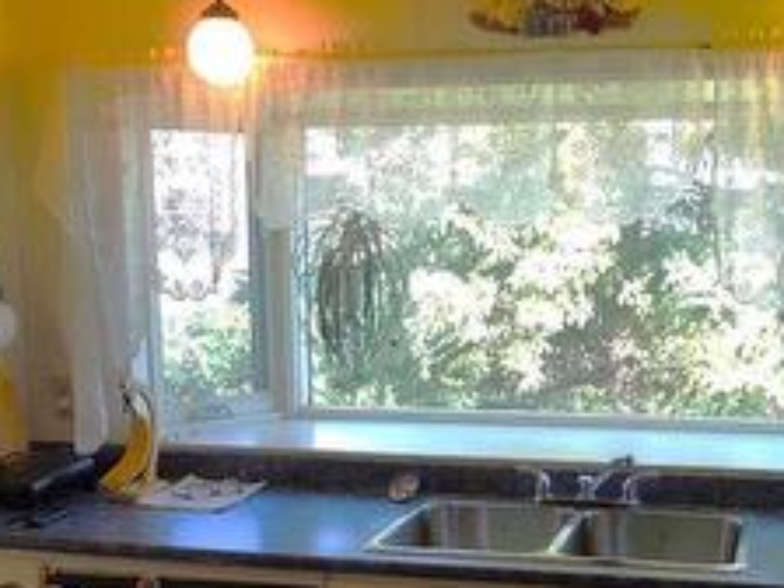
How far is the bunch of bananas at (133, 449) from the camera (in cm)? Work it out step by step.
Edge pixels: (143, 387), (116, 495)
True size ≈ 25.7 cm
Size in pixels = √((143 − 116)² + (495 − 387)²) = 111 px
Focal length ≈ 1260 px
Depth = focal length × true size / size in pixels = 1260 × 25.7 / 111 = 291.7 cm
